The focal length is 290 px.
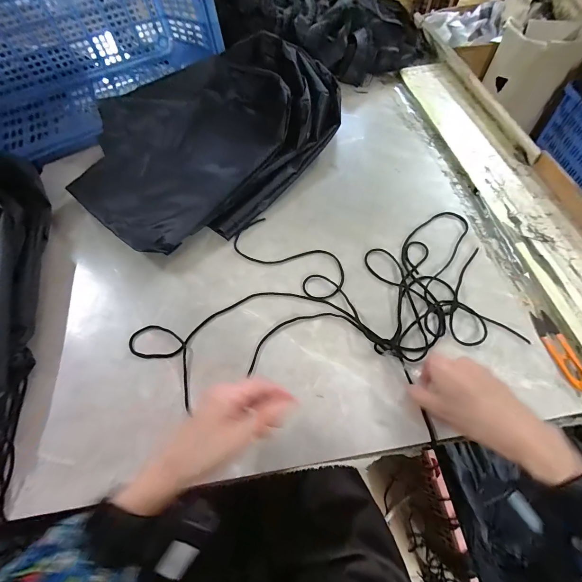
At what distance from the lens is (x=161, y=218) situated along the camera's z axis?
0.467 metres

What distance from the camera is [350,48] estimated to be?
0.633m

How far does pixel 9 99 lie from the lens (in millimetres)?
680

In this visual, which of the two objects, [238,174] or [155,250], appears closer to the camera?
[155,250]

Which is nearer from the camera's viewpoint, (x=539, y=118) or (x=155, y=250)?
(x=155, y=250)

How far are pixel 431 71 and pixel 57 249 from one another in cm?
83.8

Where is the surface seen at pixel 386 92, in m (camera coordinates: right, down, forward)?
(0.212, -0.442, 0.655)

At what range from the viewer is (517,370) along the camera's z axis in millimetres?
361

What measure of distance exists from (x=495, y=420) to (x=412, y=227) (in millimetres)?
310

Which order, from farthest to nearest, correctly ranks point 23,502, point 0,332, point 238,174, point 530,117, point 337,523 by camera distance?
point 530,117
point 238,174
point 337,523
point 0,332
point 23,502

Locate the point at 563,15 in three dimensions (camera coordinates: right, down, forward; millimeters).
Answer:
(1077, -1087, 1161)

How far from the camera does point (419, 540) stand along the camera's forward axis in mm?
815

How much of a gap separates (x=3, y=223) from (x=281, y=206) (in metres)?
0.415

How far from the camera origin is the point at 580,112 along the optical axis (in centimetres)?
115.0

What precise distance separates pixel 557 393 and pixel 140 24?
3.623 feet

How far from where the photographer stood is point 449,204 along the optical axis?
489 mm

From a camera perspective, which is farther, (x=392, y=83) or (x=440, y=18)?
(x=440, y=18)

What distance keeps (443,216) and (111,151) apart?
60.5 cm

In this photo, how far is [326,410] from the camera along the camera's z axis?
352 mm

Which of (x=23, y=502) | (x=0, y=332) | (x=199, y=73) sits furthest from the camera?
(x=199, y=73)

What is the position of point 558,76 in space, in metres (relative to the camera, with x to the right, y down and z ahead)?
(1.056, -0.847, 1.161)

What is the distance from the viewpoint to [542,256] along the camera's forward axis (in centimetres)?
42.2

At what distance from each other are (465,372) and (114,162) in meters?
0.633
